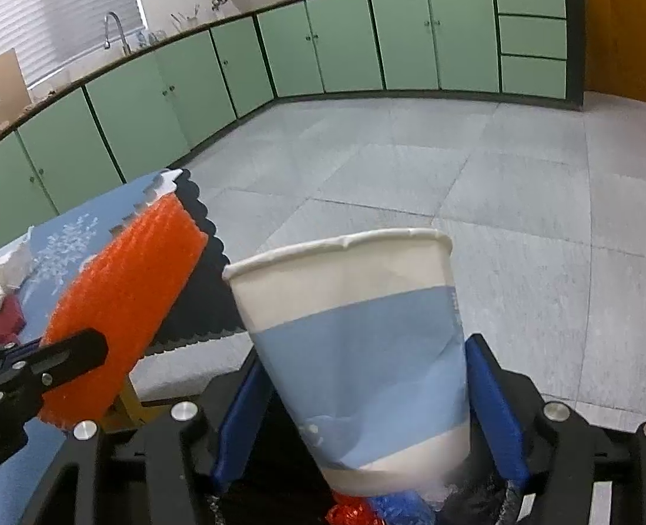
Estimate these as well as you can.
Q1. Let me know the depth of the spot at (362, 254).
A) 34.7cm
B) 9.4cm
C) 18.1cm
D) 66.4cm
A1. B

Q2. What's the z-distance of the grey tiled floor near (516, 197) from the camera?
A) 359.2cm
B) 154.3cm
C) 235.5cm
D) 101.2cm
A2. D

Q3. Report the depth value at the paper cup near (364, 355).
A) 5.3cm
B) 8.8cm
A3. B

